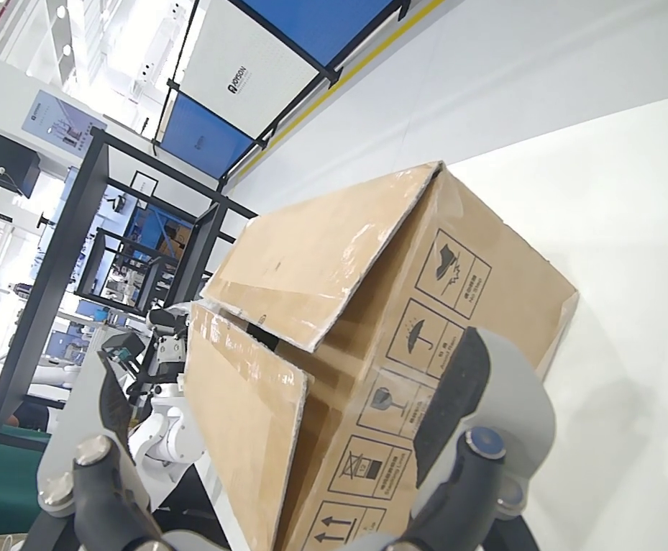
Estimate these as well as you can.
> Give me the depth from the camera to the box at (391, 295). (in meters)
0.179 m.
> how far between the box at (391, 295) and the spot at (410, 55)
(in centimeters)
234.4 cm.
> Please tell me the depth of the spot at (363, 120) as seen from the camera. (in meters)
2.272 m.
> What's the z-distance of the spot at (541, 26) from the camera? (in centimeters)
138.8 cm.
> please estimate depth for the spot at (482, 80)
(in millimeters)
1534 mm.
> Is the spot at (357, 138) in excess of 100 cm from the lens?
Yes.
